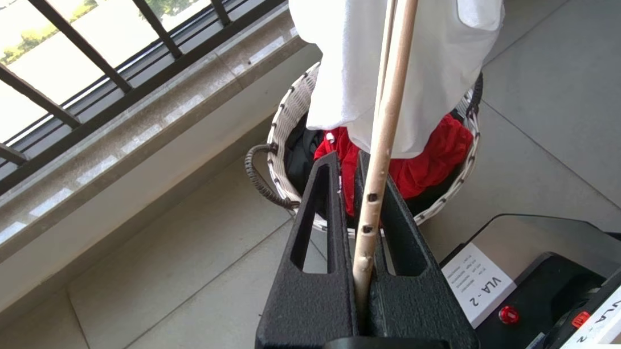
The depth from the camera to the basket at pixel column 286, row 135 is 74.4 centimeters.
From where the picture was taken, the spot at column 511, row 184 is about 95.6 centimeters away.
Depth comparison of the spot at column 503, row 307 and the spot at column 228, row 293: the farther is the spot at column 228, row 293.
